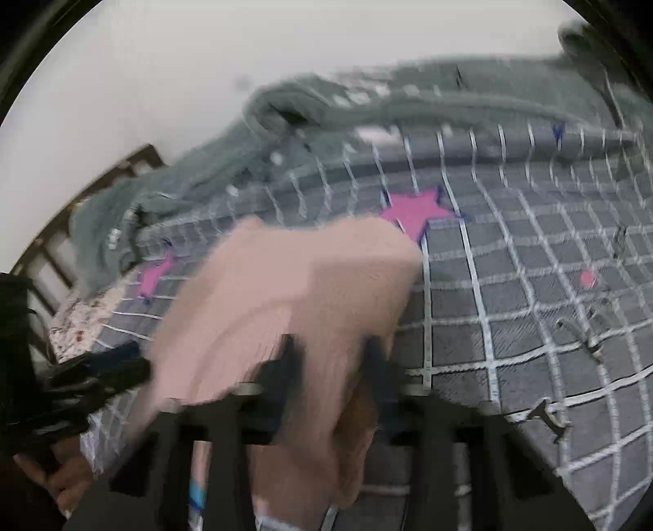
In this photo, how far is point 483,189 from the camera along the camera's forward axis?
25.3cm

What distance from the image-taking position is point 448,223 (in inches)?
9.39

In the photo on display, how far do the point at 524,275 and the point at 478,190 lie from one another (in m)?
0.142

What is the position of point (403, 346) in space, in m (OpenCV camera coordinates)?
(0.051, 0.049, 0.168)

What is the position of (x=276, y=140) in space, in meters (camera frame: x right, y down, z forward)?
(-0.092, -0.234, 0.375)

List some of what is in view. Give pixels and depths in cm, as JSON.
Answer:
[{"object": "rumpled grey blanket", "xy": [310, 110], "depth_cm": 33.4}, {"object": "checked bedspread", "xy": [510, 311], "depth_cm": 14.8}]

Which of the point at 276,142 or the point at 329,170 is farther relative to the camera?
the point at 276,142

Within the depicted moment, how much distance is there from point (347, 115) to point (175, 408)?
39.9 centimetres

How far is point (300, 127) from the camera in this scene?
370 mm

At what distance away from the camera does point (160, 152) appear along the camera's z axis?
87.1 cm

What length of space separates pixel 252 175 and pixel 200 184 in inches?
4.86

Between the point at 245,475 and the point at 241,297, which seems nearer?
the point at 245,475

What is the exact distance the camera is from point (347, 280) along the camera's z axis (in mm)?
155

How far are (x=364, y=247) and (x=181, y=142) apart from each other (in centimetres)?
107.6

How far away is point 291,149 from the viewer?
1.180 feet

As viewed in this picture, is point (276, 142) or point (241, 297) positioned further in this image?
point (276, 142)

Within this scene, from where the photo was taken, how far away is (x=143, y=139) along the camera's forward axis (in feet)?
2.689

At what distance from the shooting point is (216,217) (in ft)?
1.314
